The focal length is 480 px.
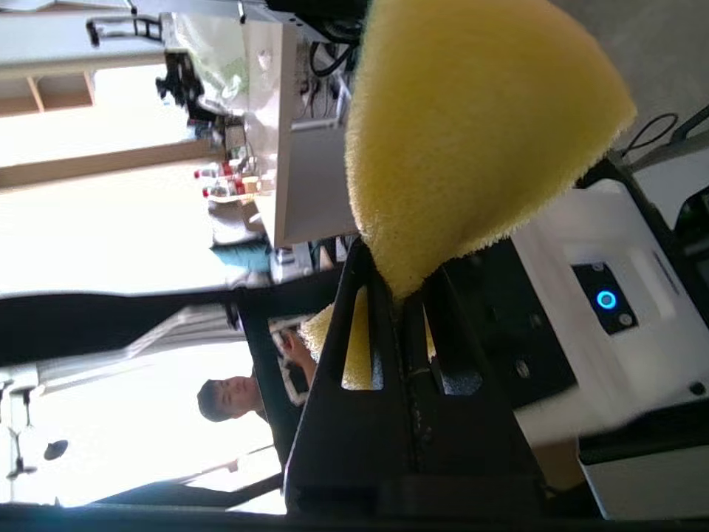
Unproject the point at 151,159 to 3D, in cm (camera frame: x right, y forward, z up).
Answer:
(-142.1, 330.6, 74.5)

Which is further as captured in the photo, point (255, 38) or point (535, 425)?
point (255, 38)

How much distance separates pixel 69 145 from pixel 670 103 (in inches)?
135.18

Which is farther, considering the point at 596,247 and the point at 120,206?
the point at 120,206

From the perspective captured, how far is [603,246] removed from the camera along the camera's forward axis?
341mm

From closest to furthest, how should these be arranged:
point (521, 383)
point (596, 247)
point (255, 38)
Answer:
point (521, 383), point (596, 247), point (255, 38)

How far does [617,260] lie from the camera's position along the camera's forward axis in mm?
386

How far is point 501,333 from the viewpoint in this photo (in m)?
0.23

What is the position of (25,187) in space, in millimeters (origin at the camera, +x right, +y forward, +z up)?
(-2081, 2953, 498)

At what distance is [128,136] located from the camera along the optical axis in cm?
332.8

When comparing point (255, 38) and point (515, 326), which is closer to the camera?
point (515, 326)

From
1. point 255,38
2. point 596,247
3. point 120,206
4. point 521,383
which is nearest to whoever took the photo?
point 521,383

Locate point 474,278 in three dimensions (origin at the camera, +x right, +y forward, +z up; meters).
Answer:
(0.061, 0.241, -0.006)

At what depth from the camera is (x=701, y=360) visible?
34.0 centimetres

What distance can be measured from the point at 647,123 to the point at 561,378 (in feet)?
4.26

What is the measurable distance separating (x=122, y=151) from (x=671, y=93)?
324.0cm

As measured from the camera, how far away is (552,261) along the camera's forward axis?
0.867ft

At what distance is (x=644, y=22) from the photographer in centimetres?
121.4

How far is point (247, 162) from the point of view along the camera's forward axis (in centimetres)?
171.4

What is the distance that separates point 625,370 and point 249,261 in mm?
3274

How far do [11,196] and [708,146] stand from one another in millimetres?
3503

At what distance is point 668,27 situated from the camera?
1167 millimetres

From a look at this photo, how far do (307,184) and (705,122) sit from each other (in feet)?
3.66
